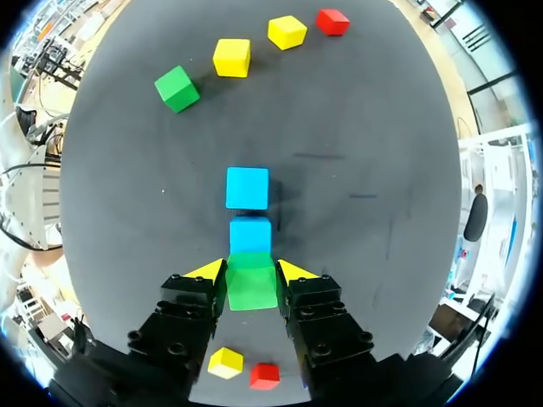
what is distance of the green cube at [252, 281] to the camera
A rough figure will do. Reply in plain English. Somewhere near 10 centimetres.
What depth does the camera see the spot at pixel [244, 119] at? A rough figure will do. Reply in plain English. Maybe 15 centimetres.
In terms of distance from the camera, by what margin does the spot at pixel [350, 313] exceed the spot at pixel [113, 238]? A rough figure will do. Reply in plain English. The spot at pixel [350, 313] sits 3 centimetres further back.
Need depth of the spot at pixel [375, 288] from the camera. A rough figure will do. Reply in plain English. Around 18 centimetres.
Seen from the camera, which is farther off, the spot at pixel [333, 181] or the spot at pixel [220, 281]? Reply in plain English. The spot at pixel [333, 181] is further.
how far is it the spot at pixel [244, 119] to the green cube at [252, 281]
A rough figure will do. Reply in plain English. It's about 14 centimetres.
